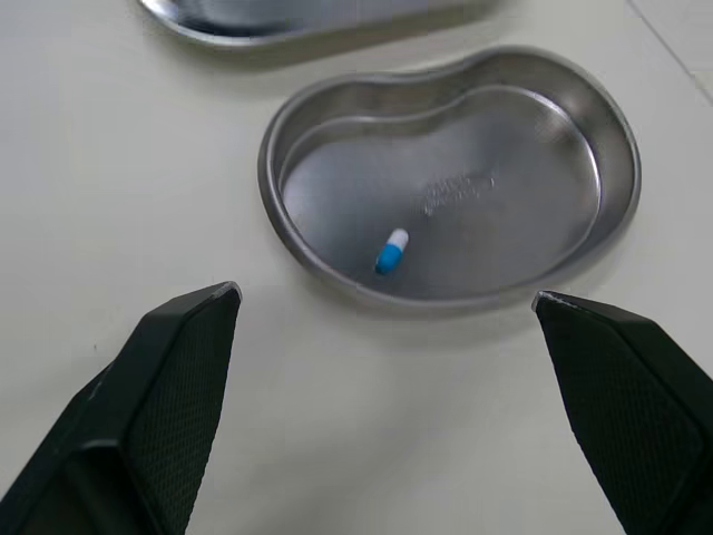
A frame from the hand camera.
In this image, the depth of the surface at x=166, y=80 is roughly 19.6 centimetres.
Looking through the camera, the surface at x=499, y=169 is about 21.2 centimetres away.
The surface at x=492, y=265 lies at roughly 19.3 centimetres from the camera.
Along the camera's viewing axis, the surface at x=559, y=208 is 21.0 centimetres out.
The surface at x=492, y=265 and the surface at x=496, y=146 sit about 6.4 centimetres from each other.
The estimated depth of the surface at x=496, y=146 from the camera is 21.5 centimetres.
